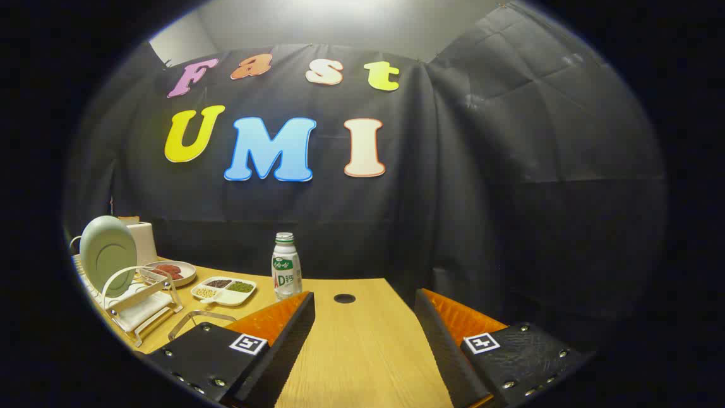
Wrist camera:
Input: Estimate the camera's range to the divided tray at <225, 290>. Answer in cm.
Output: roughly 39.5 cm
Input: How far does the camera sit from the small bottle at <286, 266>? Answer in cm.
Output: roughly 36.5 cm
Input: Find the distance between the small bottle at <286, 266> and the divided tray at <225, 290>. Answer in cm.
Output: roughly 22.9 cm
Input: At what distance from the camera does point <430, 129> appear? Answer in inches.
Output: roughly 33.2 in
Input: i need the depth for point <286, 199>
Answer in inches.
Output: roughly 29.0 in
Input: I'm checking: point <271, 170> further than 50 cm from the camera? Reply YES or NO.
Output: YES
